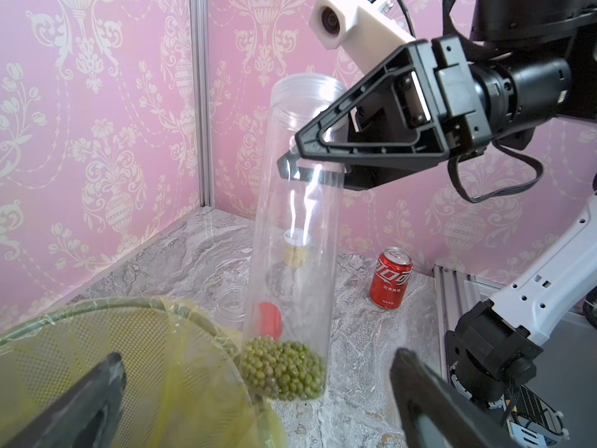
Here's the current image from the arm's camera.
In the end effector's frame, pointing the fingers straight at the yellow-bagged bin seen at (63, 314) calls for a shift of 16 cm left and 9 cm down.
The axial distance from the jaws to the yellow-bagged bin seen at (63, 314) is 10 cm.
